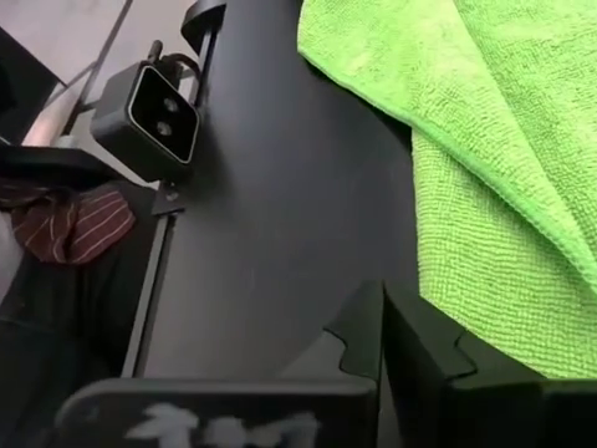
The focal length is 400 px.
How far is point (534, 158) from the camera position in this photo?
0.408 ft

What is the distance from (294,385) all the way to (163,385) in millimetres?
11

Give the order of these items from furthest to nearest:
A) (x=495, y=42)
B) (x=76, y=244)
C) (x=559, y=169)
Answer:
(x=76, y=244) > (x=495, y=42) > (x=559, y=169)

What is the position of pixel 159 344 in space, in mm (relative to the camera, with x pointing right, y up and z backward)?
(-62, -54, -187)

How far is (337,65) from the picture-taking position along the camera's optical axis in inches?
8.62

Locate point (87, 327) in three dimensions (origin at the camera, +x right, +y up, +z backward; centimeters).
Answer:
(-30.5, -15.2, -61.5)

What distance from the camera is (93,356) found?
0.600 meters

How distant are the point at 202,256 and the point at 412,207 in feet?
0.343

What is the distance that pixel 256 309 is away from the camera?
0.175 metres

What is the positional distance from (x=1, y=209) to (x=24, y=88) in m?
2.084

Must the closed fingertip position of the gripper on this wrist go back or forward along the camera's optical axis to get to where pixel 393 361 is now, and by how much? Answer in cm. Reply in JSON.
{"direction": "back", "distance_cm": 2.1}

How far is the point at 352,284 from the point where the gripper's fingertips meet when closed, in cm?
5.4

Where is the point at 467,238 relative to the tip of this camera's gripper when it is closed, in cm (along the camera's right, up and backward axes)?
(3.5, 1.4, -2.2)

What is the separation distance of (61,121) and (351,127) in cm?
251.1

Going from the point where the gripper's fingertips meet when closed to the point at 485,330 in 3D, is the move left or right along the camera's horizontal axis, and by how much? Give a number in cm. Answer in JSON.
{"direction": "right", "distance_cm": 3.4}

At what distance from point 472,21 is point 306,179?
11.5 centimetres

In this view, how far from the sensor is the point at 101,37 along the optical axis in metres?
2.605

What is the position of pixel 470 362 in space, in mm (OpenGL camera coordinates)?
(26, -21, -59)

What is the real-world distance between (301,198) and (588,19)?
0.498ft

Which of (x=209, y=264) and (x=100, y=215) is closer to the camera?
(x=209, y=264)

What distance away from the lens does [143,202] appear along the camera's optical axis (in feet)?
2.118

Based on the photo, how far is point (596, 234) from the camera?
116mm

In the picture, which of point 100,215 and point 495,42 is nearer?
point 495,42

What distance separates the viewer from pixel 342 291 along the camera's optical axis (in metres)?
0.161

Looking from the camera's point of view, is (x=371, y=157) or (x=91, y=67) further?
(x=91, y=67)

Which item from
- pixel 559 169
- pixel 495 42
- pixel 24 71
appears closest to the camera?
pixel 559 169

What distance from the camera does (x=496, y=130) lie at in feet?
0.434
